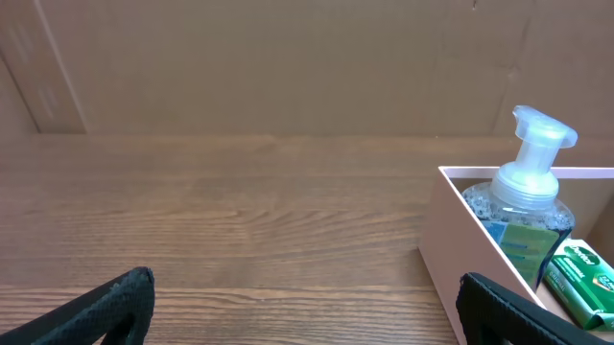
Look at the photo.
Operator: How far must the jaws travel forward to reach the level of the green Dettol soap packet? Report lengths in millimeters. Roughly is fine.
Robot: Depth-wise, along the approach, the green Dettol soap packet lies in front of the fingers by 140 millimetres.
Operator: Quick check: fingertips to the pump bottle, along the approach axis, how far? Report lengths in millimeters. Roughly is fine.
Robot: The remaining forward travel before the fingers are even with the pump bottle is 122 millimetres.
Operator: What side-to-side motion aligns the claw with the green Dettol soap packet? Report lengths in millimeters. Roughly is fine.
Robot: Lining my fingers up with the green Dettol soap packet takes a sideways move of 244 millimetres right.
